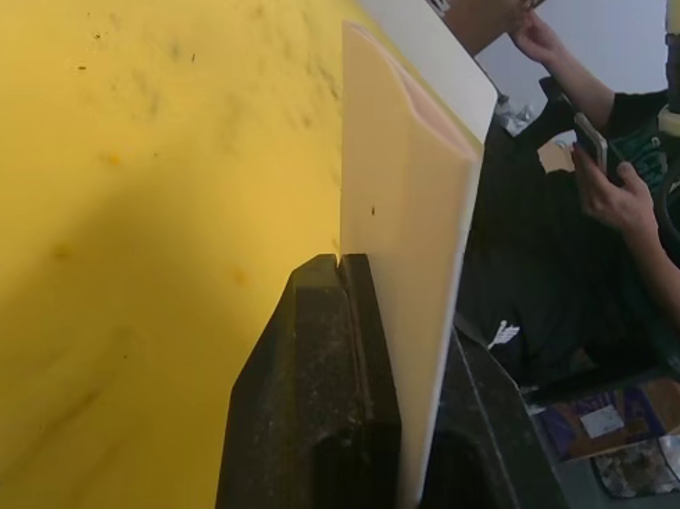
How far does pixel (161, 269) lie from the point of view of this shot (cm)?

It's roughly 14.0 cm from the lens.

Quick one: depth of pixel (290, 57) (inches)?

9.9 in.

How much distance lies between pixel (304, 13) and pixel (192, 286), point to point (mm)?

Approximately 201 mm.

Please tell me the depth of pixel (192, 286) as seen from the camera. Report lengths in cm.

Its depth is about 14.5 cm.

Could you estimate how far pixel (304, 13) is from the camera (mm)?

Around 289 mm.

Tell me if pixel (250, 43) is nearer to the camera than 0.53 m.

yes

